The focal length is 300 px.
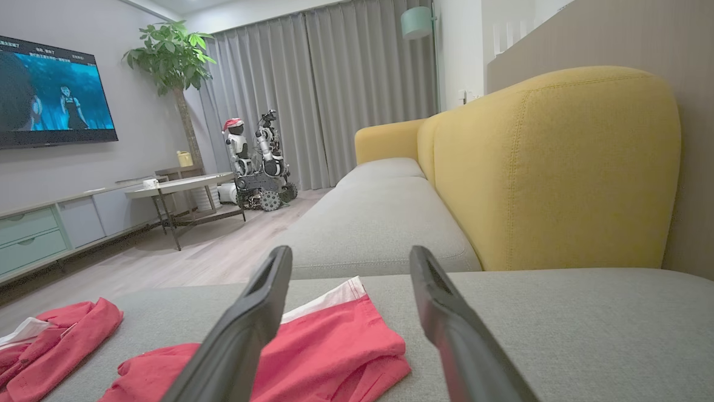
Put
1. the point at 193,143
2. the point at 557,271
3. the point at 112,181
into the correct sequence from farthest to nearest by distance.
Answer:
the point at 193,143, the point at 112,181, the point at 557,271

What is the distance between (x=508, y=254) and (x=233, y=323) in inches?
24.79

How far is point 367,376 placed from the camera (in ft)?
0.844

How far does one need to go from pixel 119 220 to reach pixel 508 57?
8.934 feet

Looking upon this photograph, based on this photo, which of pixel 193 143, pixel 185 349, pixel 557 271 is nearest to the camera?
pixel 185 349

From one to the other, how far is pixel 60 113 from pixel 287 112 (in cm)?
222.6

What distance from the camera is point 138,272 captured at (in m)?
1.731

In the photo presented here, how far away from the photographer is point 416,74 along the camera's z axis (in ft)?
11.835

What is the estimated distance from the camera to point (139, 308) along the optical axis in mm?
498

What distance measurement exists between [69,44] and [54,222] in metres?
1.535

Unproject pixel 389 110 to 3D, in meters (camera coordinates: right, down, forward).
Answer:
(0.390, -1.076, 3.716)

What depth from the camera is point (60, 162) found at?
2.145 metres

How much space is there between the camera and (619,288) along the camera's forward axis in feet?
1.287

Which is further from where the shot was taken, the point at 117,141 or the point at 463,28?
the point at 117,141

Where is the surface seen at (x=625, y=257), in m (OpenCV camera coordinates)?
(0.499, 0.104, 0.550)

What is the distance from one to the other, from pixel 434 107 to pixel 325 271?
11.027 ft

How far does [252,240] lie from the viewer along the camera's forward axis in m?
2.067

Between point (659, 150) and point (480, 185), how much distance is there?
297 millimetres

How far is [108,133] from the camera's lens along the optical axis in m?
2.520

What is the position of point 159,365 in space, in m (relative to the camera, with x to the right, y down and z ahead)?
(-0.182, 0.152, 0.253)

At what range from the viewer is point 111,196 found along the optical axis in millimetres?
2162

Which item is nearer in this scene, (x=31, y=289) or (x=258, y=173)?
(x=31, y=289)

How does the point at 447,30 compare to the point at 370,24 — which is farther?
the point at 370,24
